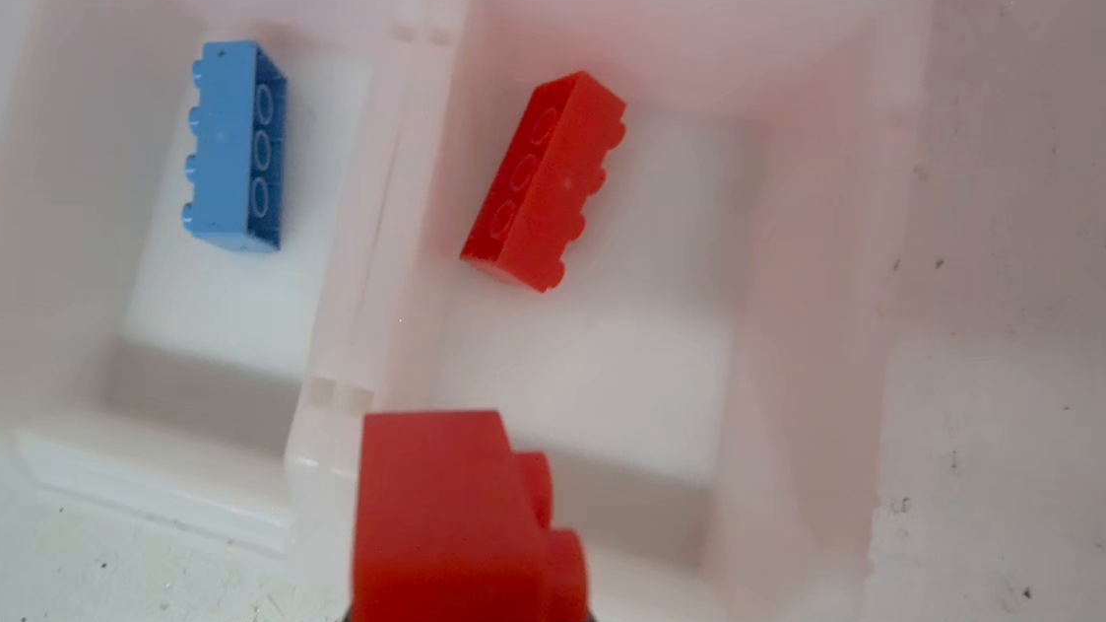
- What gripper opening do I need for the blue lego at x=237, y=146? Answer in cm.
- I'd say 3.3 cm.
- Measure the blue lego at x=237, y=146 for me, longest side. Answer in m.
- Looks like 0.067 m.
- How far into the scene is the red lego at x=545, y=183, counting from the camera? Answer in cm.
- About 20.3 cm.
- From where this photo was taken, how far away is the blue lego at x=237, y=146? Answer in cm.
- It's 22.1 cm away.
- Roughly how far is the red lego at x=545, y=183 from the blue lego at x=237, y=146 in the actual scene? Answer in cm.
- 10.2 cm
